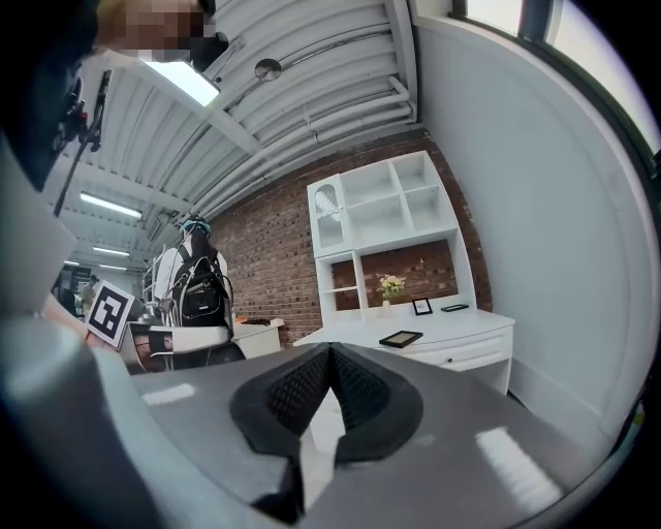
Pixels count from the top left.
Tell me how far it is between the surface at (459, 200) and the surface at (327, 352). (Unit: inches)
61.2 inches
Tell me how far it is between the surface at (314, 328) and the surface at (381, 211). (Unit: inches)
45.7 inches
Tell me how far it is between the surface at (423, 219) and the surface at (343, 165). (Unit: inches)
39.2 inches
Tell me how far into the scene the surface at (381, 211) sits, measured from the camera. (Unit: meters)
1.156 meters
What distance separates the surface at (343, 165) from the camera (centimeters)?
147.5 centimeters
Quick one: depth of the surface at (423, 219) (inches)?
42.0 inches
